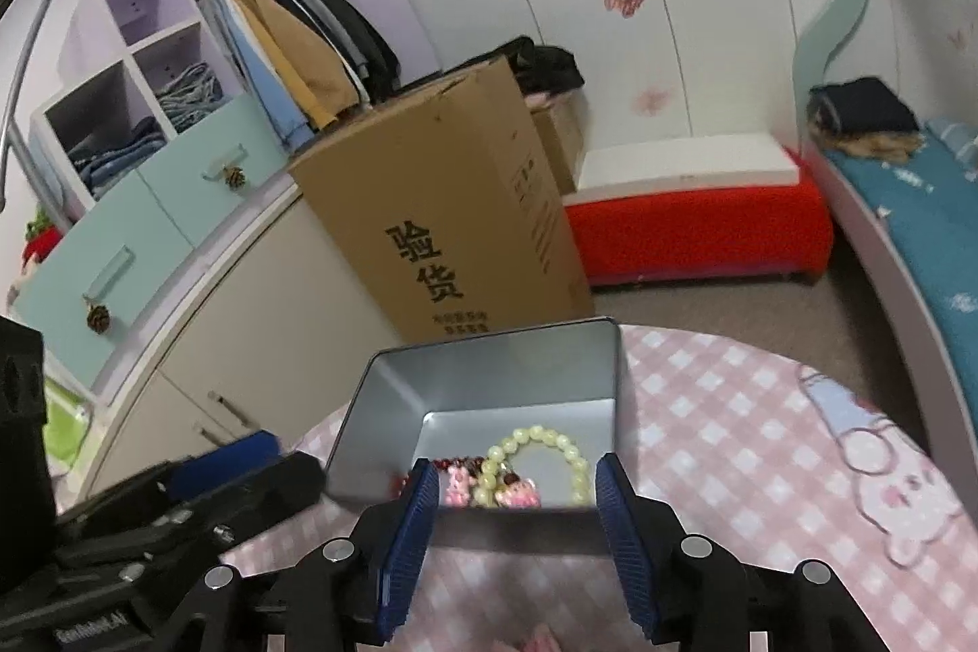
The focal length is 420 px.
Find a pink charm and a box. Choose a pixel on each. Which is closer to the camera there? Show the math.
Pink charm: at (521, 495), depth ≈ 21.6 cm
Box: at (559, 129), depth ≈ 98.3 cm
Depths: 21.6 < 98.3
Answer: pink charm
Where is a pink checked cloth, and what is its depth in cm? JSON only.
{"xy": [769, 458], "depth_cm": 18.3}
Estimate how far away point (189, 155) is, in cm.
60.9
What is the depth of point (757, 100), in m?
0.952
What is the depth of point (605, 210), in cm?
107.0
